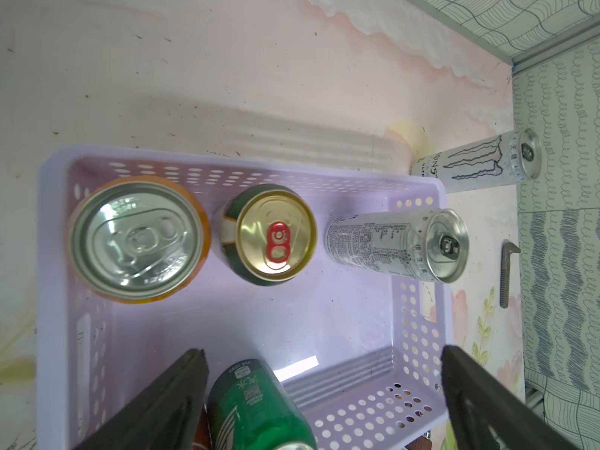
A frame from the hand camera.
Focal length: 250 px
In its own frame, the gripper should go toward the dark green can located at (256, 419) by 5 centimetres left and 10 centimetres down.
The TCP must translate sideways to align with the slim can located at (411, 244), by 7 centimetres right.
The lateral offset of the basket located at (344, 314) from the gripper fingertips is 3 centimetres right.
